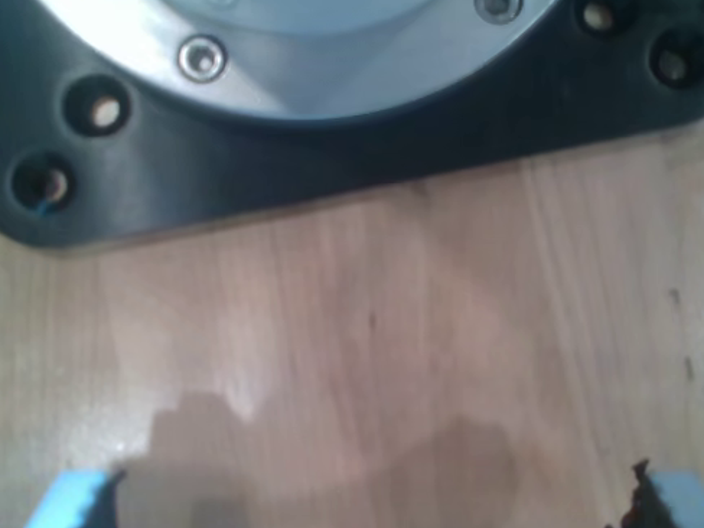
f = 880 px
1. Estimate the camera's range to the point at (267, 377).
17.1cm.
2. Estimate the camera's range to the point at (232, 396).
17.1cm.
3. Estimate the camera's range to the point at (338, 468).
17.1cm.
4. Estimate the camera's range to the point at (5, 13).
16.8cm.
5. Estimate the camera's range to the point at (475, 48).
15.1cm.
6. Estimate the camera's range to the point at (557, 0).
15.2cm.
